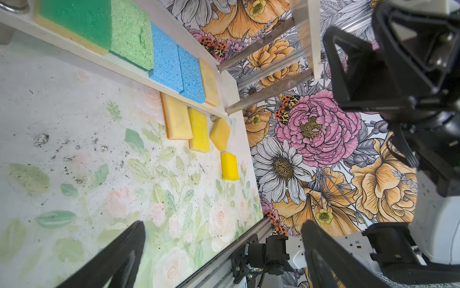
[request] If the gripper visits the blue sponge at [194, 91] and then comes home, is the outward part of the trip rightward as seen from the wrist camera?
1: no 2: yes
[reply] 1: no
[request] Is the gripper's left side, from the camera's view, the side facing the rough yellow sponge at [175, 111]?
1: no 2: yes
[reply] 2: yes
